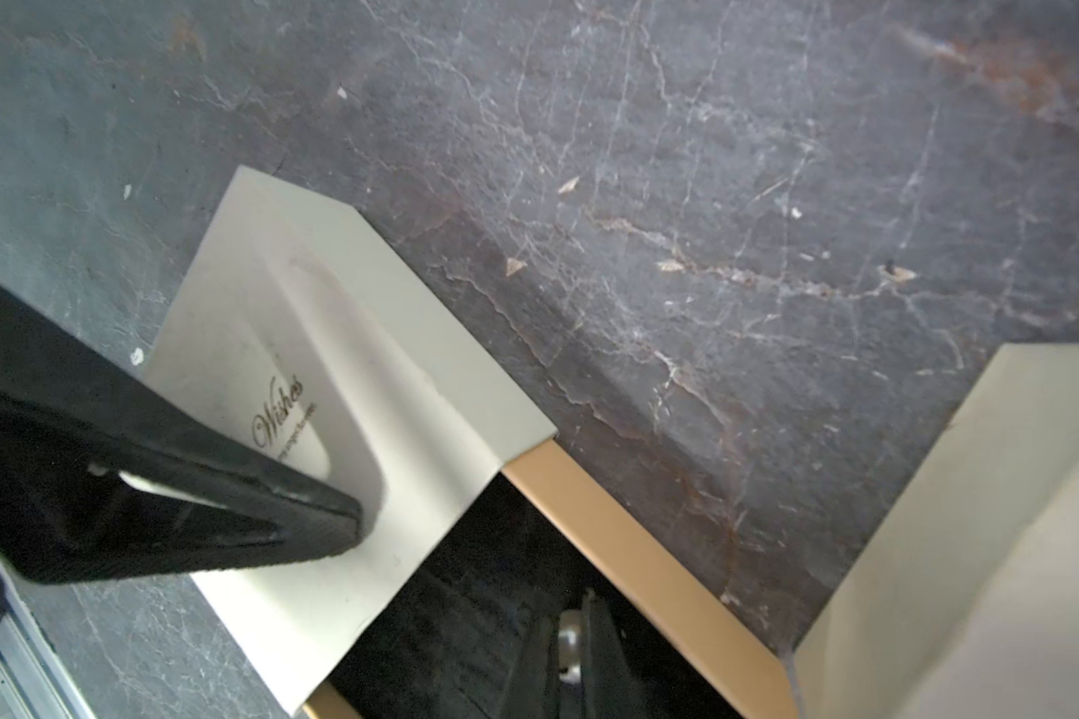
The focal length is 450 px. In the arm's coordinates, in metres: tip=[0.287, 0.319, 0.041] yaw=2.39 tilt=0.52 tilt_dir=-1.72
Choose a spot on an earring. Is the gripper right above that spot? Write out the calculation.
Earring: pixel (572, 649)
Going straight down, the gripper lands at: (564, 647)
Offset right in the picture: about 0.004 m
Offset up in the picture: about 0.005 m
Picture right, in the arm's axes = (cos(yaw), sin(yaw)) = (cos(2.39), sin(2.39)) = (-0.731, 0.683)
Picture up, in the arm's axes = (-sin(yaw), cos(yaw)) = (-0.683, -0.731)
Move = offset right * picture right + offset up * picture up = 0.004 * (-0.731, 0.683) + 0.005 * (-0.683, -0.731) = (-0.006, -0.001) m
Goal = tip + move = (0.287, 0.319) + (-0.006, -0.001) = (0.281, 0.318) m
Distance to move = sqrt((-0.006)^2 + (-0.001)^2) = 0.006 m
Lined up (within 0.02 m)? 0.006 < 0.02, so yes
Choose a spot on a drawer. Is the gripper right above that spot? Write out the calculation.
Drawer: pixel (631, 544)
Going straight down, the gripper lands at: (564, 647)
Offset right in the picture: about 0.011 m
Offset up in the picture: about 0.017 m
Picture right, in the arm's axes = (cos(yaw), sin(yaw)) = (cos(2.39), sin(2.39)) = (-0.731, 0.683)
Picture up, in the arm's axes = (-sin(yaw), cos(yaw)) = (-0.683, -0.731)
Move = offset right * picture right + offset up * picture up = 0.011 * (-0.731, 0.683) + 0.017 * (-0.683, -0.731) = (-0.020, -0.005) m
Goal = tip + move = (0.287, 0.319) + (-0.020, -0.005) = (0.267, 0.314) m
Distance to move = sqrt((-0.020)^2 + (-0.005)^2) = 0.021 m
Lined up (within 0.02 m)? 0.021 >= 0.02, so no
